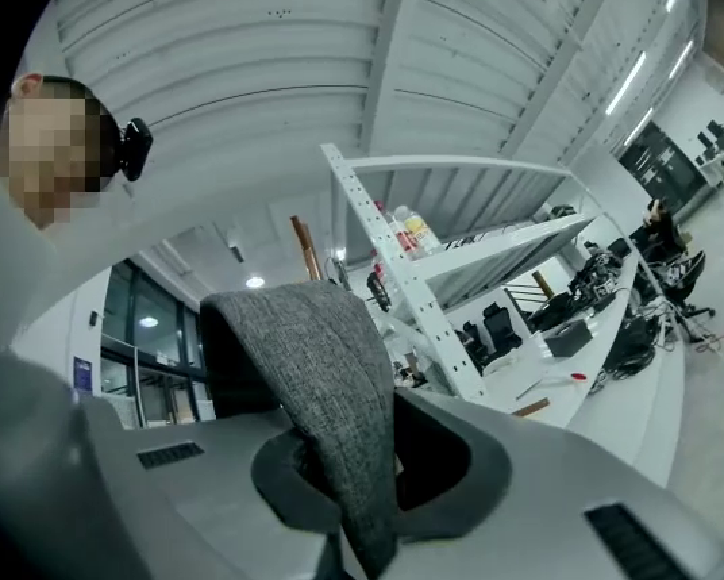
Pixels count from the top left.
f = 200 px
[INFO] grey woven strap pixel: (324, 387)
